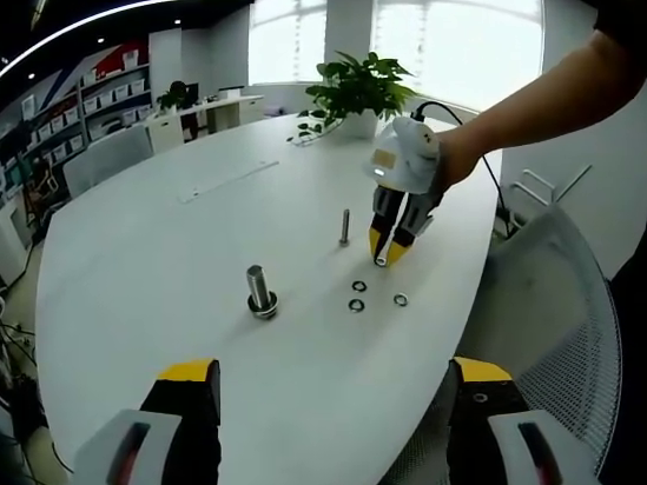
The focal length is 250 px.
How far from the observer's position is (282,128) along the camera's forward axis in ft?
3.446

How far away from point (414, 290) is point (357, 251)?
0.105 meters

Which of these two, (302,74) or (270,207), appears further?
(302,74)

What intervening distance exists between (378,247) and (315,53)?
3386mm

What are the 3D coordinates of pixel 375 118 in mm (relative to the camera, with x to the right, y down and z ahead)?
(197, -483, 867)

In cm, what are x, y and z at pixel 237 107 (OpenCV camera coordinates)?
(-111.3, -175.6, 276.0)

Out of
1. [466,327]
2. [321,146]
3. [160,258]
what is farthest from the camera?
[321,146]

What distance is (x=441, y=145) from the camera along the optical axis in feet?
0.816

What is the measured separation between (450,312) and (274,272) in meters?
0.242

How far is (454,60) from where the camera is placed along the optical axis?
5.632 feet

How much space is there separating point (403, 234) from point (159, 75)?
5.120m

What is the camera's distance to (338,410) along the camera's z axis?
0.193 metres

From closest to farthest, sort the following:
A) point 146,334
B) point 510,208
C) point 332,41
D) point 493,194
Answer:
point 146,334 → point 493,194 → point 510,208 → point 332,41

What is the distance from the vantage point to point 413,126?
0.638 ft

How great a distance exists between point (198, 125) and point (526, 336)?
3.537 meters

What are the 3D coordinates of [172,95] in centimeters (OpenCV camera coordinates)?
(-185.7, -183.2, 226.9)

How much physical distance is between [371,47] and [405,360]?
3.022 metres

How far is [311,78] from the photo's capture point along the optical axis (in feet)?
9.345

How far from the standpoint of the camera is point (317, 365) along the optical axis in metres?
0.230

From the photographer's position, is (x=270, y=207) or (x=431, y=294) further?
(x=270, y=207)

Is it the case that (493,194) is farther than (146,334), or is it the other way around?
(493,194)

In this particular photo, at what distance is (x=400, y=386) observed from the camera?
21.0 cm

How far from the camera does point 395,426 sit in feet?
0.580
